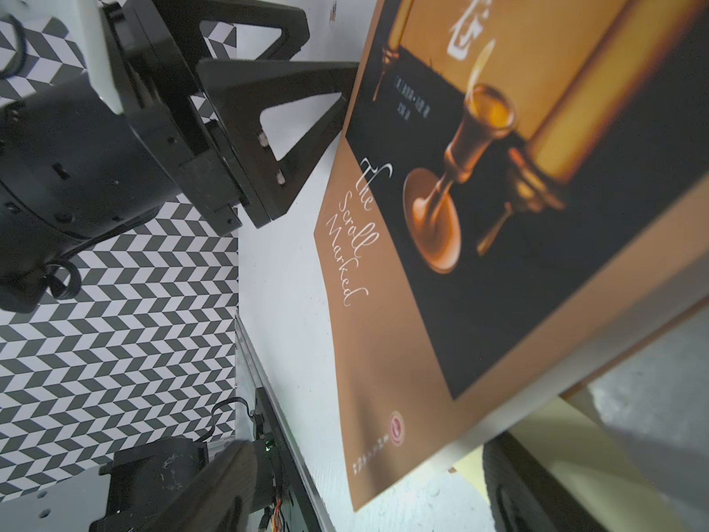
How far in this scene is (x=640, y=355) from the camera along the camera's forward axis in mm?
70

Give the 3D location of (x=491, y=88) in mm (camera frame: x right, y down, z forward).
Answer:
(32, -39, 73)

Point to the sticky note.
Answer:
(540, 442)

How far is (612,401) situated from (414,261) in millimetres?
59

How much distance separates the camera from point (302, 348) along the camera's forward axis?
25.4cm

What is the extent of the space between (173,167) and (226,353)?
52.4 centimetres

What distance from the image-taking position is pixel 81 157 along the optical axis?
0.120m

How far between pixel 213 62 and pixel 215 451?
0.453m

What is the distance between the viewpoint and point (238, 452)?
0.265 ft

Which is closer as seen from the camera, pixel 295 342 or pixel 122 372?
pixel 295 342

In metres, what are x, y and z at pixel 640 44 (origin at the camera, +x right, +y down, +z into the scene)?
(0.044, -0.032, 0.049)

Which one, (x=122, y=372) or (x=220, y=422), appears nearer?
(x=122, y=372)

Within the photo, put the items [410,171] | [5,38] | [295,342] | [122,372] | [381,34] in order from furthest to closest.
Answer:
[122,372]
[5,38]
[295,342]
[381,34]
[410,171]

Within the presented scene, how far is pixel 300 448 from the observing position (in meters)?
0.263

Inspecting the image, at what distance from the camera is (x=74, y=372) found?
17.18 inches

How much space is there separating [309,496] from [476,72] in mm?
292

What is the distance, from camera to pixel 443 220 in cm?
8.7

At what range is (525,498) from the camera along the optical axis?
0.227 ft
